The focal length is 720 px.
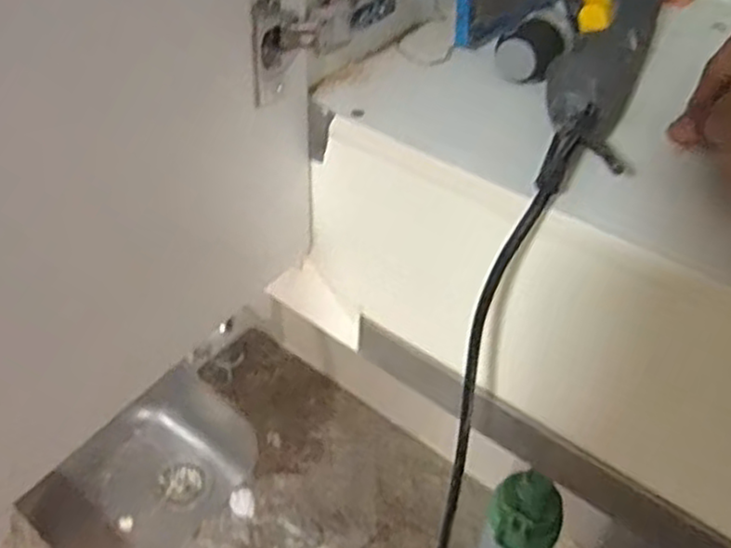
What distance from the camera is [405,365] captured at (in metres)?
0.56

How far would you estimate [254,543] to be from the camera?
107.8 centimetres

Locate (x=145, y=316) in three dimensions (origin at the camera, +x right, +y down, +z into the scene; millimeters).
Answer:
(-126, 24, 405)

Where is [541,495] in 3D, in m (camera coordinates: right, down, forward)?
(0.186, 0.236, 0.824)

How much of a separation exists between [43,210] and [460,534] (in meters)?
0.91

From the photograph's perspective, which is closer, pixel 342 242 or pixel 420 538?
pixel 342 242

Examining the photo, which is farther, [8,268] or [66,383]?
[66,383]

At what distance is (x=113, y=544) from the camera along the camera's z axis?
4.182 feet

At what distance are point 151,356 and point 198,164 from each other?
0.374ft

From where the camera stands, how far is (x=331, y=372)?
4.194ft

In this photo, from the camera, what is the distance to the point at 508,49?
43.8 cm

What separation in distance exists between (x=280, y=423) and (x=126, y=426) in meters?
0.41

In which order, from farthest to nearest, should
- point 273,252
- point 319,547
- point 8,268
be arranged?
point 319,547
point 273,252
point 8,268

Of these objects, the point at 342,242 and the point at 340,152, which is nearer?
the point at 340,152

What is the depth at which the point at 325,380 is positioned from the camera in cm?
129.8

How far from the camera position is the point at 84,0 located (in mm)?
309

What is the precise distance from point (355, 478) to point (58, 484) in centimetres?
56.1

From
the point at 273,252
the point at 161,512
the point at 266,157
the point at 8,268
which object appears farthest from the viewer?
the point at 161,512

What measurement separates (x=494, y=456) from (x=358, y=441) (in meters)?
0.22

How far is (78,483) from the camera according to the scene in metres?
1.32

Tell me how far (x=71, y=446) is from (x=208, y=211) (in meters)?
0.15

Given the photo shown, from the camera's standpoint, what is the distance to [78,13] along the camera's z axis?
31.1cm

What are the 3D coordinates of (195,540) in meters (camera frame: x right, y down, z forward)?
(-0.251, 0.387, 1.075)
